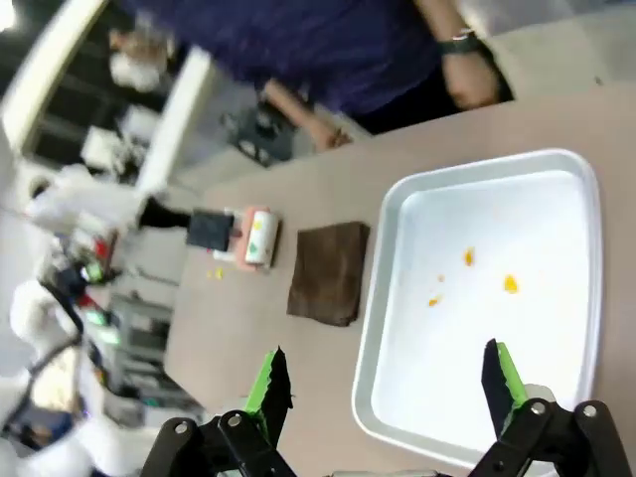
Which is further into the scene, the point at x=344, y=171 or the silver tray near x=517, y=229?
the point at x=344, y=171
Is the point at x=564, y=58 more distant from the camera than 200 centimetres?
no
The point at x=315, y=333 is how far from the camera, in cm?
~57.7 centimetres
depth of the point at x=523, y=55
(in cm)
~118.3 centimetres
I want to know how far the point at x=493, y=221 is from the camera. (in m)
~0.401 metres
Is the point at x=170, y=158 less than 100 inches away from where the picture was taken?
yes
